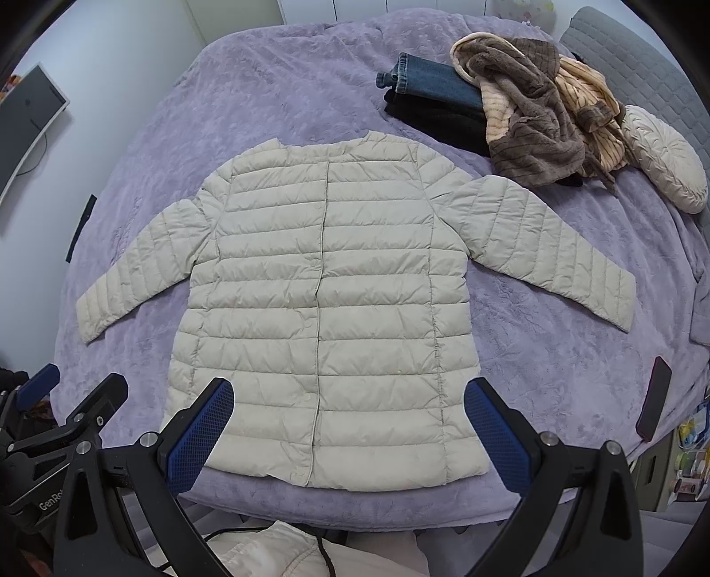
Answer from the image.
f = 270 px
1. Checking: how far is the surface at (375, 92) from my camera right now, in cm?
51.6 cm
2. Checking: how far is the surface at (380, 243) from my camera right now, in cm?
36.3 cm
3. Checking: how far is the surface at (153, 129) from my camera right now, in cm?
60.4 cm
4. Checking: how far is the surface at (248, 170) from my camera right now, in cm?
42.5 cm
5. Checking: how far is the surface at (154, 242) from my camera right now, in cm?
40.9 cm
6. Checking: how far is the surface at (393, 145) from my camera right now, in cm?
41.2 cm
